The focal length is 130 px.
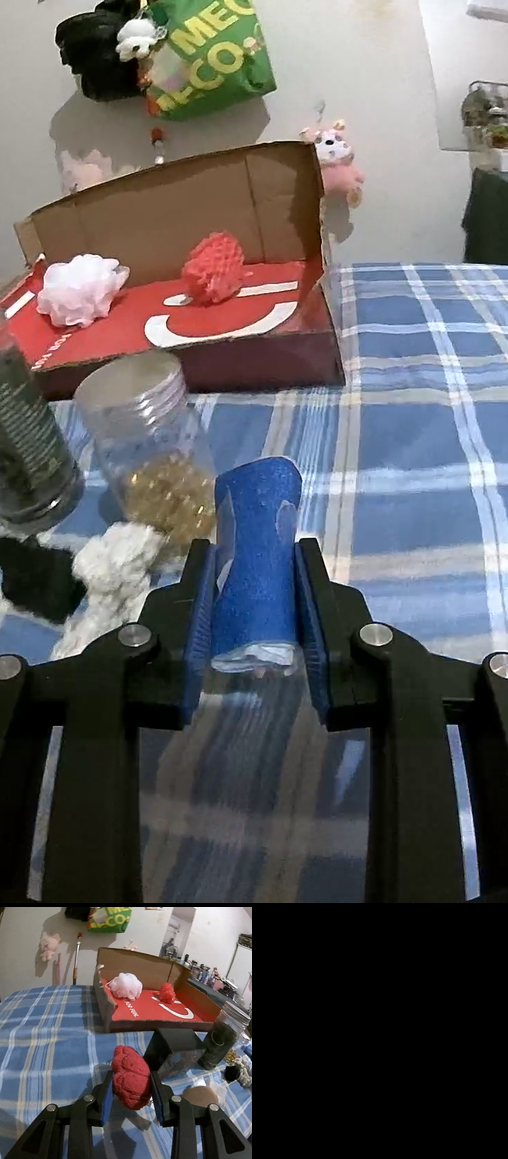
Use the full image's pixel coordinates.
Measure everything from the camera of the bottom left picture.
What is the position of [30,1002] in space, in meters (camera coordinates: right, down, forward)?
(-0.259, -0.087, 0.272)

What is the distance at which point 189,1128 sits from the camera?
0.148 feet

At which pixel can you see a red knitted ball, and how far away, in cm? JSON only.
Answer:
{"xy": [167, 993], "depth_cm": 39.4}

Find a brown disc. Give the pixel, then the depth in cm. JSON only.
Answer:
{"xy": [200, 1094], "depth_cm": 12.7}

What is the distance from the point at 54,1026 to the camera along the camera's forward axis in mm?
215

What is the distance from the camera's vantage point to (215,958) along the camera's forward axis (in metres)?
1.265

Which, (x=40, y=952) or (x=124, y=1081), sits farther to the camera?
(x=40, y=952)

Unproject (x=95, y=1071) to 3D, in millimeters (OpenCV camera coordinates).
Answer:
(-41, 51, 162)

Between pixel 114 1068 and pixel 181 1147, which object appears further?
pixel 114 1068

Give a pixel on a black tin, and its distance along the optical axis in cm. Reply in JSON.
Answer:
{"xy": [173, 1052], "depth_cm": 12.9}

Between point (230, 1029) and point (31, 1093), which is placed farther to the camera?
point (230, 1029)

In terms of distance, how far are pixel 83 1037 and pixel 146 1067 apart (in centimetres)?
12.6

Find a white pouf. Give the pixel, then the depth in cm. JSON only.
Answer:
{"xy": [126, 986], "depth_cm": 33.0}

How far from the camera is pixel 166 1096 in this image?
7.7 cm

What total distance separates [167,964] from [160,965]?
2.6cm

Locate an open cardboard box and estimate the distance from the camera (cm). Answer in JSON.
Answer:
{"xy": [152, 1014], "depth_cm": 32.2}

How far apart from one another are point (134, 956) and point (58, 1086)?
0.418 meters

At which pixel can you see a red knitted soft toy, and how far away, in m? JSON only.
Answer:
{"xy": [131, 1078], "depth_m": 0.101}

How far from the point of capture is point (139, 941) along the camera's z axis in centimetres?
102.3

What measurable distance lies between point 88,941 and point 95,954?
0.151 meters

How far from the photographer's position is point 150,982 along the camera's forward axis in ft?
1.505

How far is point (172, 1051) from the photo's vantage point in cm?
12.9

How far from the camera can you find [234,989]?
1219 mm
